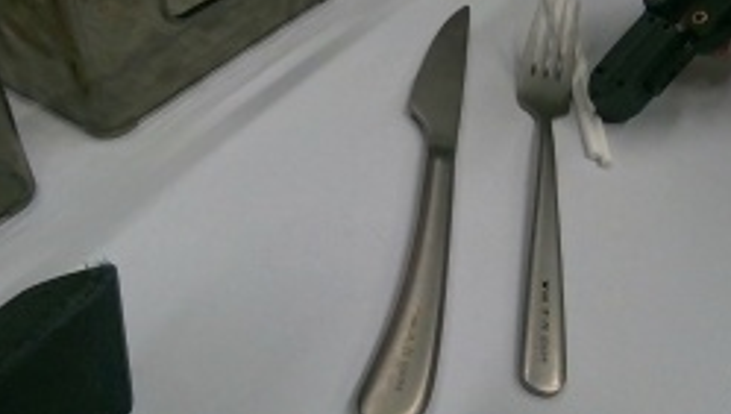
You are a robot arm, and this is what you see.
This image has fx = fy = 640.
Input: Work out how far the surface at x=626, y=359 is from the surface at x=438, y=391. Report lengths in centimetres.
Output: ~5.9 cm
Input: Work out how far the surface at x=289, y=289 is from the surface at x=86, y=318. Report lengths in centimetres.
Output: ~11.8 cm
Input: Work out how far the surface at x=42, y=215 is from the surface at x=1, y=283. Report lengths in centimetres.
Output: ~2.7 cm
